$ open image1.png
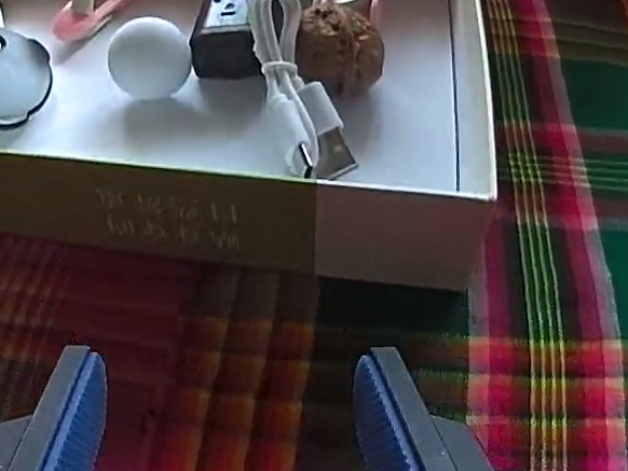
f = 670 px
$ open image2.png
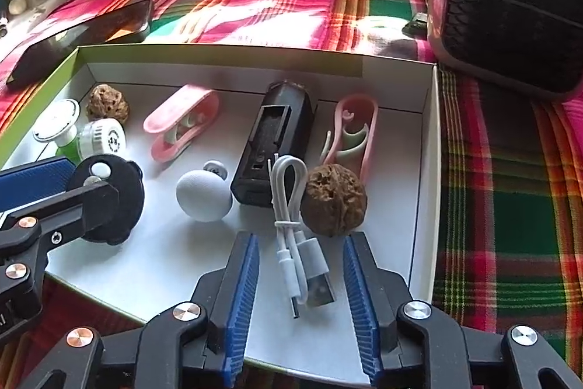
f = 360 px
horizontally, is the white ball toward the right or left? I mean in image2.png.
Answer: left
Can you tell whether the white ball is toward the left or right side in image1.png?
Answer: left
